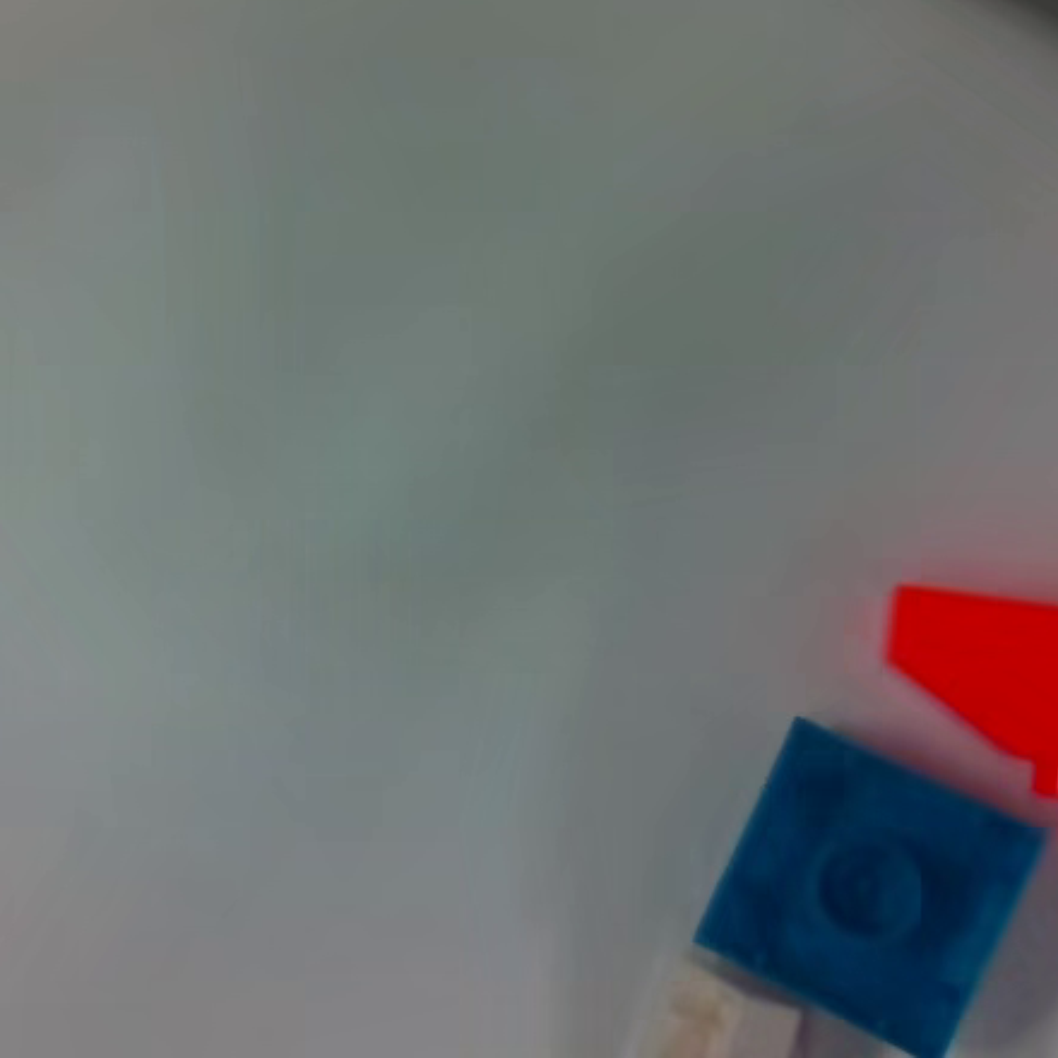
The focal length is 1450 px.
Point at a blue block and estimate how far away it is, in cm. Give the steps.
Pixel: (869, 890)
Edges: (815, 1003), (922, 777)
Span in the image = √((922 − 815)² + (1003 − 777)²) = 250 px
Physical span ≈ 3.1 cm
Distance from the camera = focal length × physical span ÷ span in the image = 1450 × 3.1 ÷ 250 = 18.0 cm
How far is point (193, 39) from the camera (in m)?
0.241
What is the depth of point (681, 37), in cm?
21.7
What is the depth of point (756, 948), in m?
0.188
